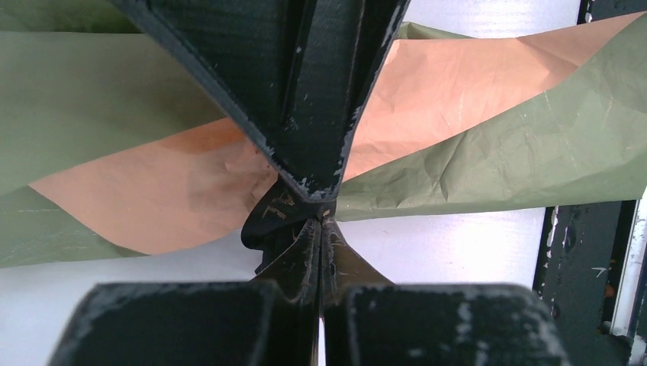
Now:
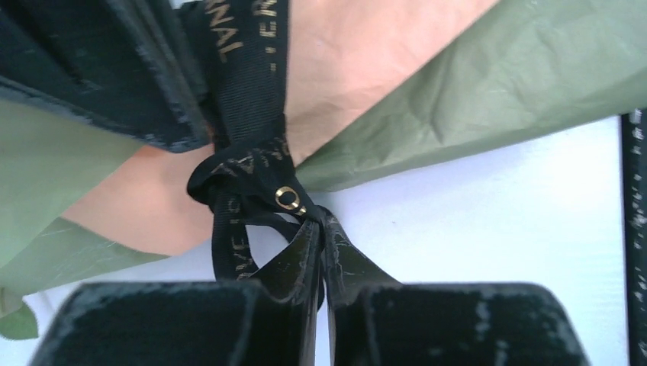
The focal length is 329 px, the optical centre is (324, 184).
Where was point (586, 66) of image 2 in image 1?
[549, 167]
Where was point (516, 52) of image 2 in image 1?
[509, 145]
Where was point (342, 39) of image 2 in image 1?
[396, 100]
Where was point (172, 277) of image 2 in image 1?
[123, 276]
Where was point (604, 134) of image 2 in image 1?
[542, 217]
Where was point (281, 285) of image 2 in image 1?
on the gripper
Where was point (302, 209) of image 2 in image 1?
moved
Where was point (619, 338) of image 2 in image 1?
out of view
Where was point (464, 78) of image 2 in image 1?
[471, 154]
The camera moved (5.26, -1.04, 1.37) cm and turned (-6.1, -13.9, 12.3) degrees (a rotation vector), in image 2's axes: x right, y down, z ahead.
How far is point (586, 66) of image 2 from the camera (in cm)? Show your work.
In image 1: (549, 167)
Lens distortion: small
Corrected for the turn = (549, 167) rotated by (6.1, 13.9, -12.3) degrees = (683, 53)
Shift in x = 683 - 586 = 97 px
Pixels from centre = 683 - 324 = 359 px
Depth = (focal length × move right - pixels from centre × move ahead) / shift = (329 × 5.26 - 359 × 1.37) / 97 = (1730.54 - 491.83) / 97 = 1238.71 / 97 = 12.8 cm
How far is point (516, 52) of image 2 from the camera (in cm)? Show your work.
In image 1: (509, 145)
Lens distortion: small
Corrected for the turn = (509, 145) rotated by (6.1, 13.9, -12.3) degrees = (620, 40)
Shift in x = 620 - 516 = 104 px
Pixels from centre = 620 - 324 = 296 px
Depth = (focal length × move right - pixels from centre × move ahead) / shift = (329 × 5.26 - 296 × 1.37) / 104 = (1730.54 - 405.52) / 104 = 1325.02 / 104 = 12.7 cm
